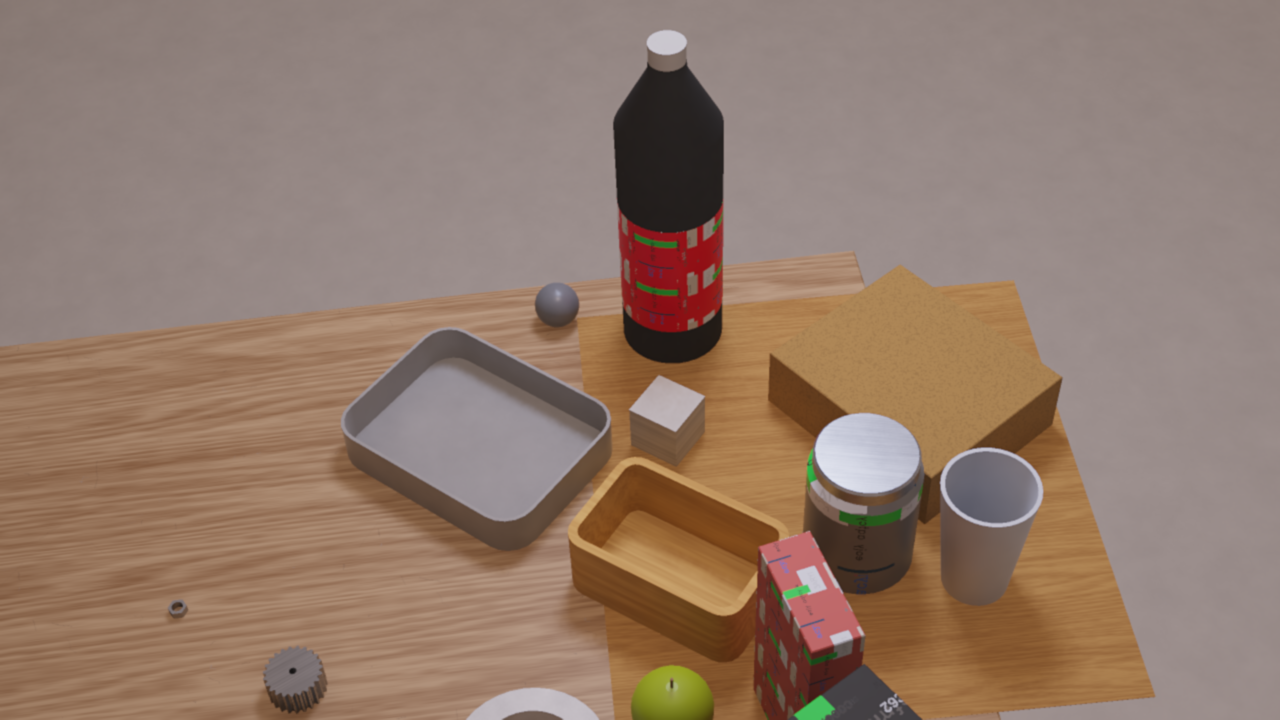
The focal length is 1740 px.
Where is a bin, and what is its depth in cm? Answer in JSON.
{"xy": [675, 550], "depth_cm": 137.8}
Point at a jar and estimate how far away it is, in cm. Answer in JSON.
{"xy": [864, 500], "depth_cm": 126.1}
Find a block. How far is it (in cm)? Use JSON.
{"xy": [667, 420], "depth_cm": 141.5}
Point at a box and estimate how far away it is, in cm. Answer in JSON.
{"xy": [800, 628], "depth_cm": 111.8}
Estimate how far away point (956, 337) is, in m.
1.45
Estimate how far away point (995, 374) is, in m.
1.42
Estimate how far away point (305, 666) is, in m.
1.29
